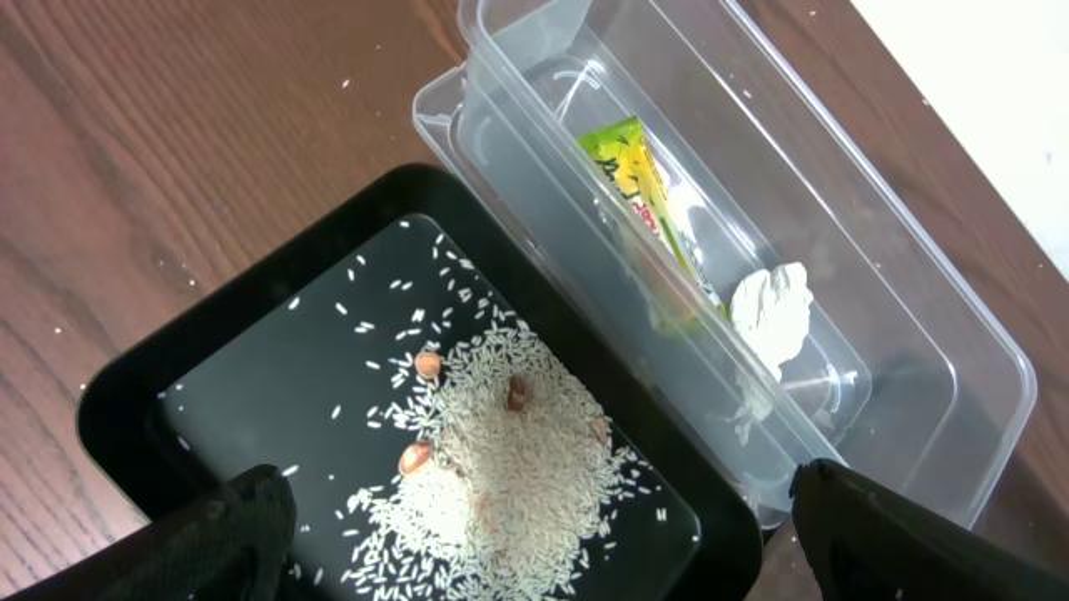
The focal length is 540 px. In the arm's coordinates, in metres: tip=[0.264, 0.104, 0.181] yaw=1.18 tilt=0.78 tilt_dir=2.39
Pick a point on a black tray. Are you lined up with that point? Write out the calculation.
Black tray: pixel (251, 364)
Spot straight below the gripper: (411, 466)
Gap right in the picture: about -0.080 m
Gap up in the picture: about 0.046 m
Picture right, in the arm's axes = (cos(yaw), sin(yaw)) = (cos(1.18), sin(1.18)) = (0.381, 0.925)
Picture up, in the arm's axes = (-sin(yaw), cos(yaw)) = (-0.925, 0.381)
Move = gap right * picture right + gap up * picture up = -0.080 * (0.381, 0.925) + 0.046 * (-0.925, 0.381) = (-0.073, -0.056) m
Goal = tip + move = (0.264, 0.104) + (-0.073, -0.056) = (0.191, 0.048) m
Distance to move = sqrt((-0.073)^2 + (-0.056)^2) = 0.092 m
Lined up (within 0.02 m)? 0.092 >= 0.02, so no
